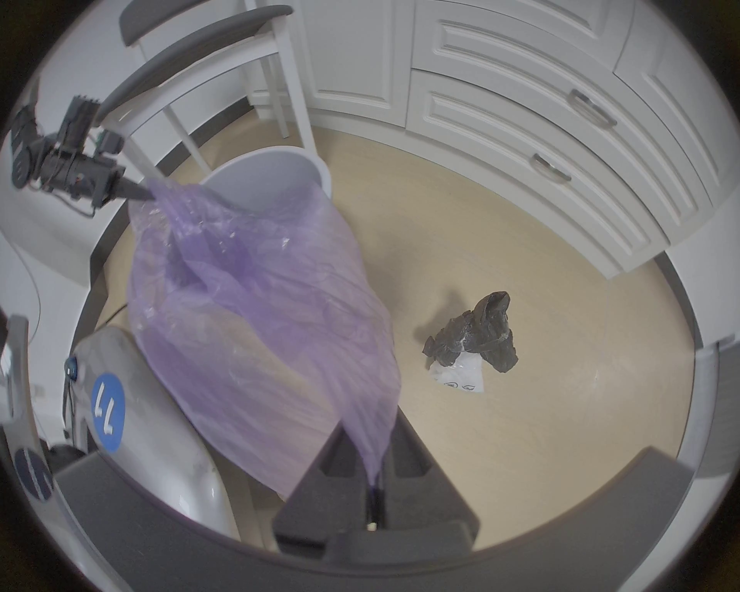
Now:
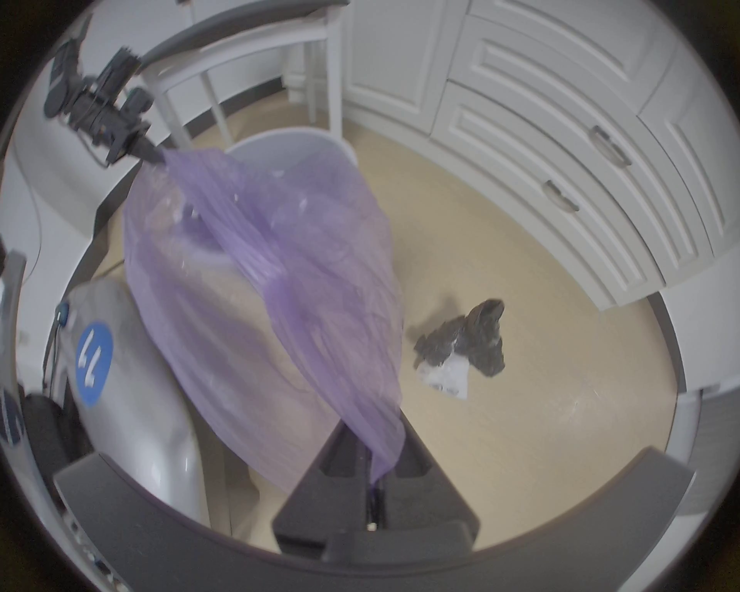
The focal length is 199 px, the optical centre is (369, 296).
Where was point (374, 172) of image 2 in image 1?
[356, 175]
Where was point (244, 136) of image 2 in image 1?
[218, 163]
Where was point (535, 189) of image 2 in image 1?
[523, 165]
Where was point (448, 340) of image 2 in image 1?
[457, 339]
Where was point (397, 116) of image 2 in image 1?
[370, 115]
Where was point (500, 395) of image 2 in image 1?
[518, 382]
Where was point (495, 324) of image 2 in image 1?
[502, 317]
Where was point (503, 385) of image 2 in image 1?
[519, 373]
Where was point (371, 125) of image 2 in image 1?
[345, 128]
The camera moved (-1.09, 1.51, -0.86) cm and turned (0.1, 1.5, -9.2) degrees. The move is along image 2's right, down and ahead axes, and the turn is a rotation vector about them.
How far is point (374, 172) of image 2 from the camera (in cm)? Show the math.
Same point in image 1: (356, 175)
Lens distortion: too large to triangulate
Estimated depth ≈ 52.8 cm
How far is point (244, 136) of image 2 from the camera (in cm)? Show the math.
Same point in image 1: (218, 163)
Lens distortion: too large to triangulate
Estimated depth ≈ 58.3 cm
